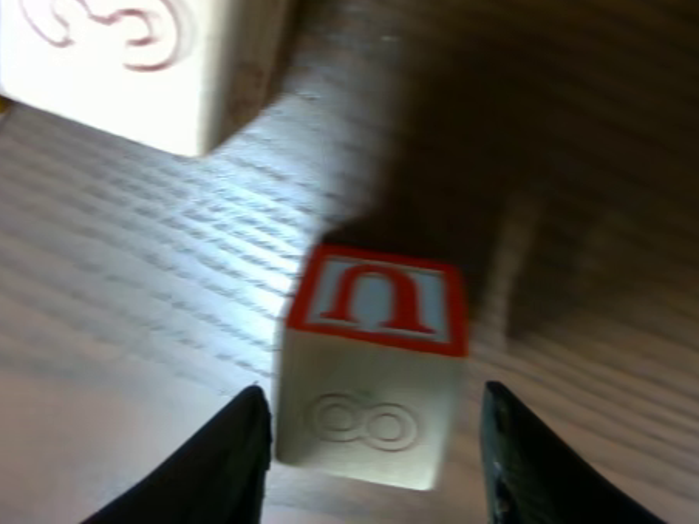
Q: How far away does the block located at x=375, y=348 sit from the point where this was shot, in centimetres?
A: 7.5
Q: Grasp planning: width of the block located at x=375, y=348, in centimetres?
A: 2.8
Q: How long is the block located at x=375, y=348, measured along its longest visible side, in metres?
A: 0.040
